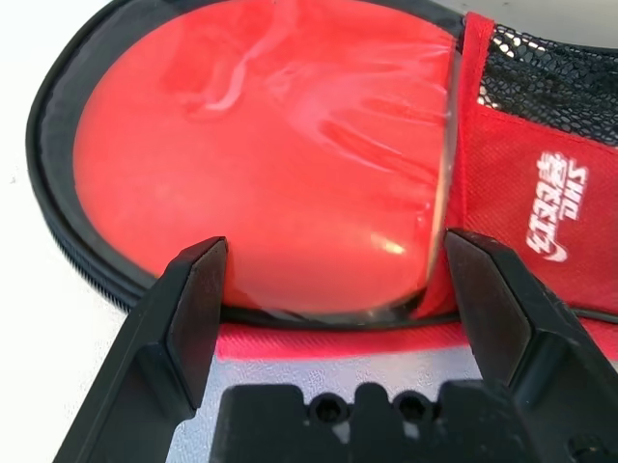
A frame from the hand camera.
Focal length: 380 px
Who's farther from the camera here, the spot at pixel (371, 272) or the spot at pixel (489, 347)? The spot at pixel (371, 272)
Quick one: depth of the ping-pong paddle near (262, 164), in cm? 13.6 centimeters
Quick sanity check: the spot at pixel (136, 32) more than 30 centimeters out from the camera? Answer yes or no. No
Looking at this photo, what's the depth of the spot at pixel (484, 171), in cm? 13.3 centimeters
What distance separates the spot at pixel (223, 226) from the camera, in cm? 12.6 centimeters
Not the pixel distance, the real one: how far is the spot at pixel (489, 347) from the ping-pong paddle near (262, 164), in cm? 9.1 centimeters
